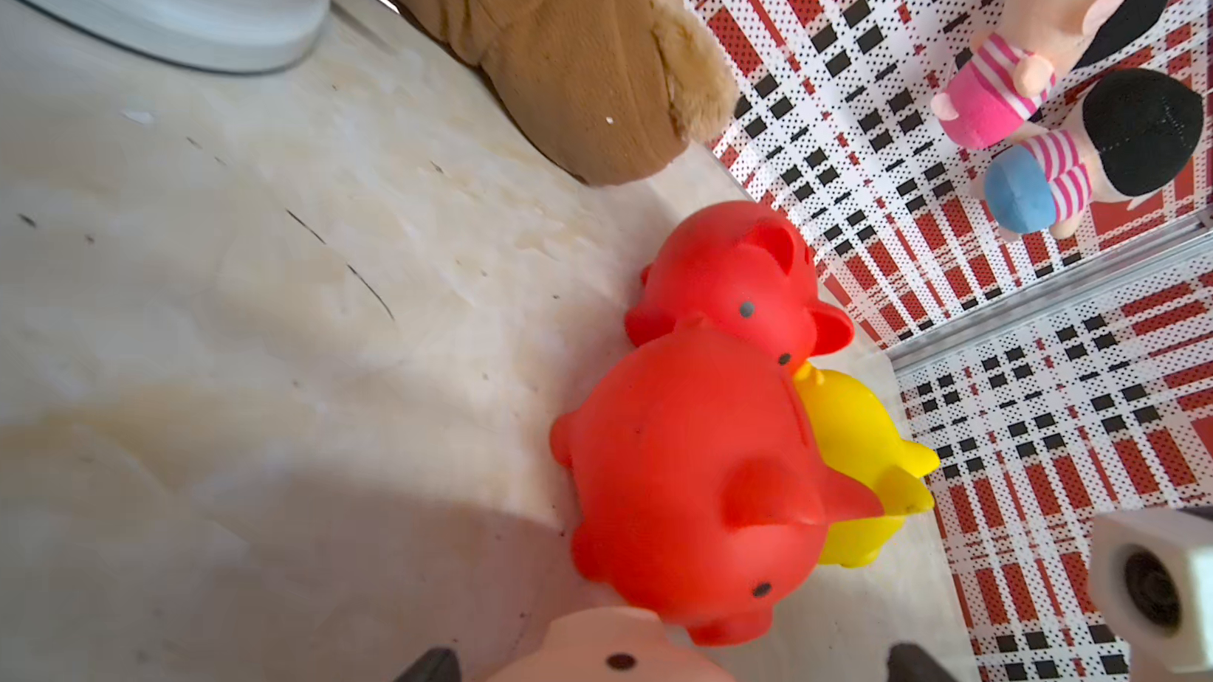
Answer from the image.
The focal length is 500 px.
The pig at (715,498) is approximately 105 millimeters in width.
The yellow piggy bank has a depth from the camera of 298 millimeters.
